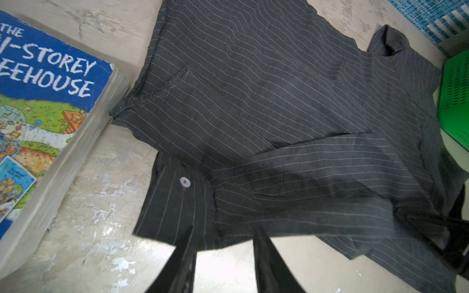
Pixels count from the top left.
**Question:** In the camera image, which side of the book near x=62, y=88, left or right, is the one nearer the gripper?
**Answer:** right

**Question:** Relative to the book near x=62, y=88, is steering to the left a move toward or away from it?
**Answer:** toward

